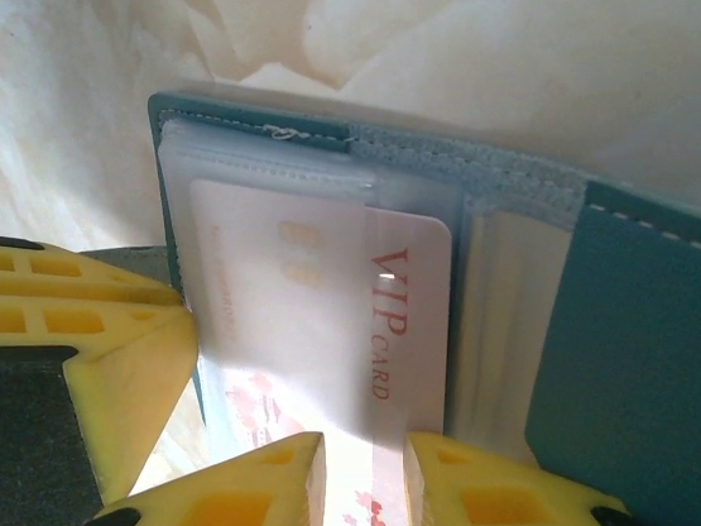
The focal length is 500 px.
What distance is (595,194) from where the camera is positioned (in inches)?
2.43

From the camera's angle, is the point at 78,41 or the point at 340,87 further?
the point at 78,41

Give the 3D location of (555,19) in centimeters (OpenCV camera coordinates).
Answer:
(2.6, -3.1, 6.1)

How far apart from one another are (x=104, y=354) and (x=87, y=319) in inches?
0.65

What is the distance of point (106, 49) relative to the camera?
127mm

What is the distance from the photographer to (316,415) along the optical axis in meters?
0.10

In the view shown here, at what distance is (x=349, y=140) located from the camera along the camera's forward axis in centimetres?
8.4

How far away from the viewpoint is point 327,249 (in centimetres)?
8.5

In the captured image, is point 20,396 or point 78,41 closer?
point 20,396

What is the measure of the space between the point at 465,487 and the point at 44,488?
0.07 metres

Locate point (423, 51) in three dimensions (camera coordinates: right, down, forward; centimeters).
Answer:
(1.1, -3.2, 7.4)

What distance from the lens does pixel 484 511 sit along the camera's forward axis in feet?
0.23

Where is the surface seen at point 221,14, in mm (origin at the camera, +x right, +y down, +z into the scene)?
(-25, -48, 97)

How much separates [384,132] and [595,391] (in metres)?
0.05

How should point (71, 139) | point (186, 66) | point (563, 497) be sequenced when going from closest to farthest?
point (563, 497)
point (186, 66)
point (71, 139)

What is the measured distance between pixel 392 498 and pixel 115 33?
0.12 meters

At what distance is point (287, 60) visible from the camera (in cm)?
9.1

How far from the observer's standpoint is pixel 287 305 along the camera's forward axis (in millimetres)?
96

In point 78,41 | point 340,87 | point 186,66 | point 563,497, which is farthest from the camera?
point 78,41

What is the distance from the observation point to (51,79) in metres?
0.15

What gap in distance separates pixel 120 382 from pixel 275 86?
0.06 metres

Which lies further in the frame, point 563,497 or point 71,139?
point 71,139
